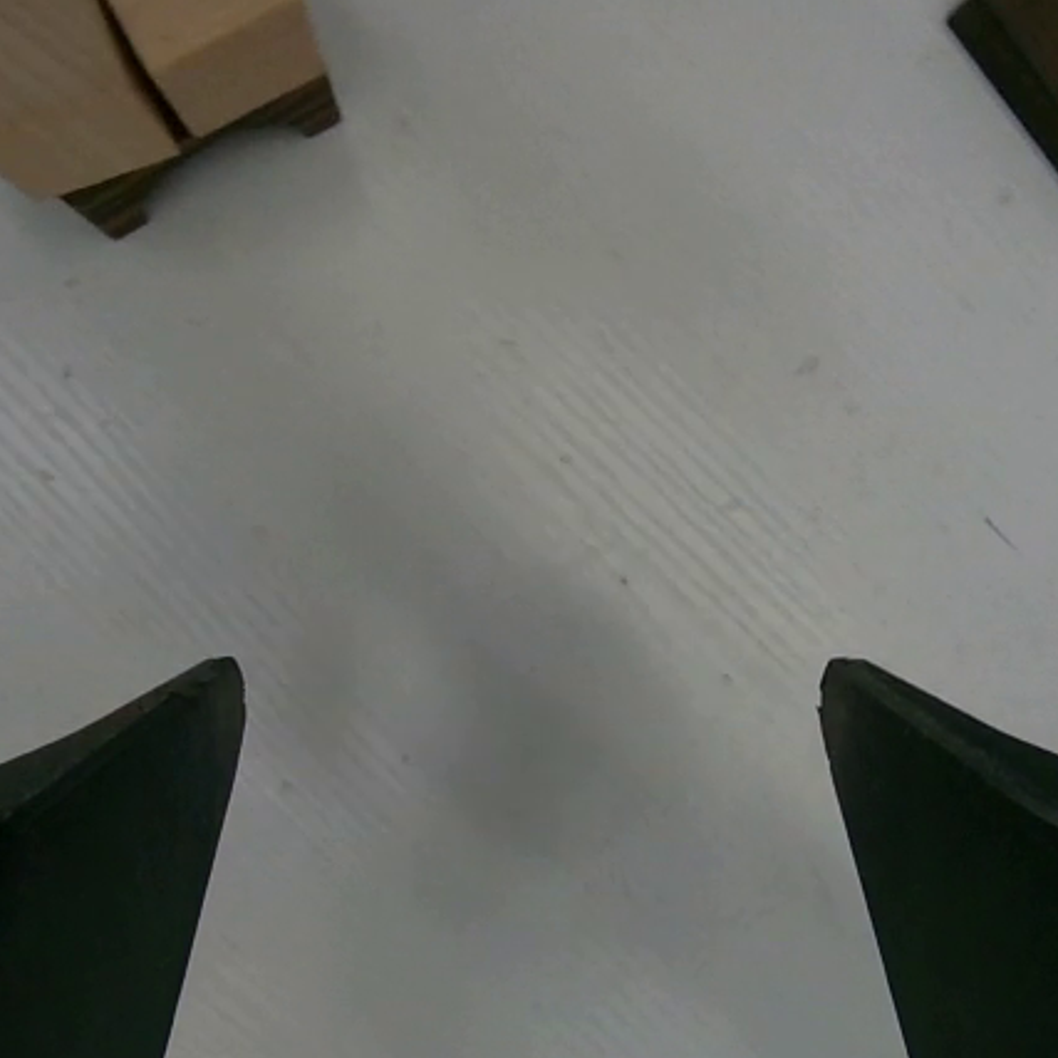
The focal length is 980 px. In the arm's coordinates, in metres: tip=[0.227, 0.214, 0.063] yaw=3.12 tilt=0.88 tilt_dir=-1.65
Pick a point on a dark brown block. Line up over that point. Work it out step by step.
Dark brown block: at (1051, 28)
Spot straight below the gripper: (519, 617)
Error right in the image ~ 0.121 m
Error up in the image ~ 0.136 m
Image right, in the arm's axes = (cos(yaw), sin(yaw)) = (cos(3.12), sin(3.12)) = (-1.000, 0.022)
Image up, in the arm's axes = (-sin(yaw), cos(yaw)) = (-0.022, -1.000)
Move = error right * image right + error up * image up = 0.121 * (-1.000, 0.022) + 0.136 * (-0.022, -1.000) = (-0.124, -0.133) m
Target = tip + move = (0.227, 0.214) + (-0.124, -0.133) = (0.103, 0.081) m
Length of the move = sqrt((-0.124)**2 + (-0.133)**2) = 0.182 m
Lined up to begin with (within 0.02 m)? 0.182 >= 0.02, so no
